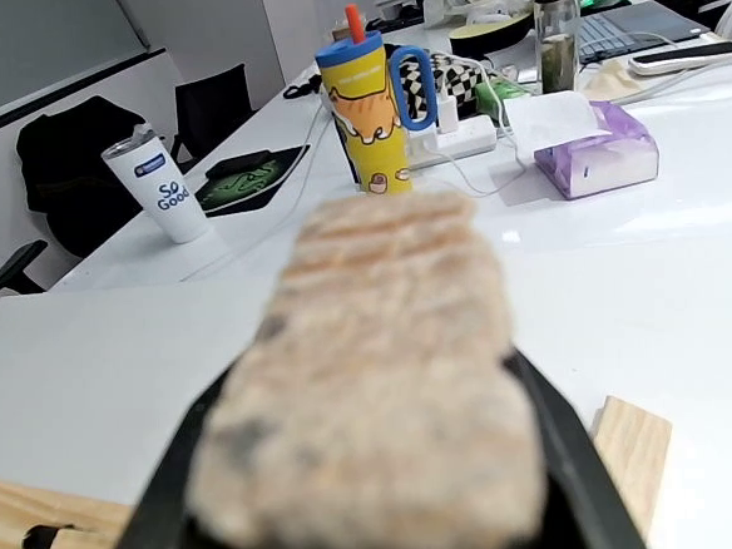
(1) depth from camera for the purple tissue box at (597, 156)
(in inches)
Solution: 16.3in
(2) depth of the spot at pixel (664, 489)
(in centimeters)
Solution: 21.3cm
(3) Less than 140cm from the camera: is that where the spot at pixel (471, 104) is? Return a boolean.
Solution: true
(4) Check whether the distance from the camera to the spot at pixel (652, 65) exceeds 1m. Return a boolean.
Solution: false
